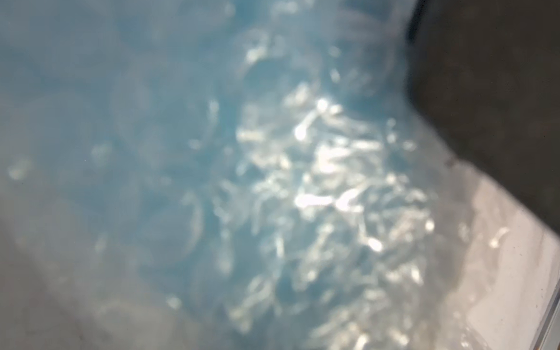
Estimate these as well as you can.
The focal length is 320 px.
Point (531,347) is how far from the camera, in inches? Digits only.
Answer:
8.3
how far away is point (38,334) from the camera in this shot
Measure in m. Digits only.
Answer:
0.096
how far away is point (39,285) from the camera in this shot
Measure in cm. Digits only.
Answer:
9.5
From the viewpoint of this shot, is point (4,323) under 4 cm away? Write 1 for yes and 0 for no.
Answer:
0
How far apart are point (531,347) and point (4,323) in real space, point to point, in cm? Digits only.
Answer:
28.3
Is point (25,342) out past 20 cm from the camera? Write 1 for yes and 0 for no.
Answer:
0
